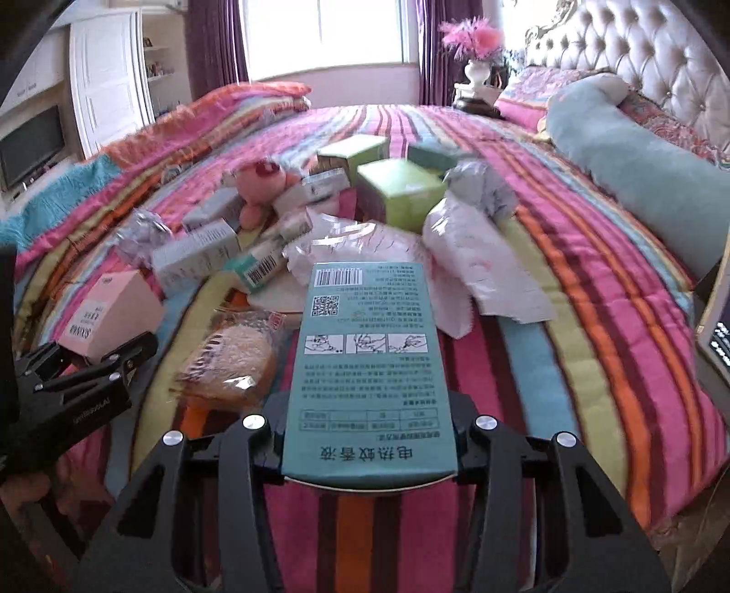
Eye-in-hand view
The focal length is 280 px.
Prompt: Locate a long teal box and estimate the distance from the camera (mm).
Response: [370, 374], 84 mm

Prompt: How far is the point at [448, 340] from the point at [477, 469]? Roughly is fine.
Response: 105 mm

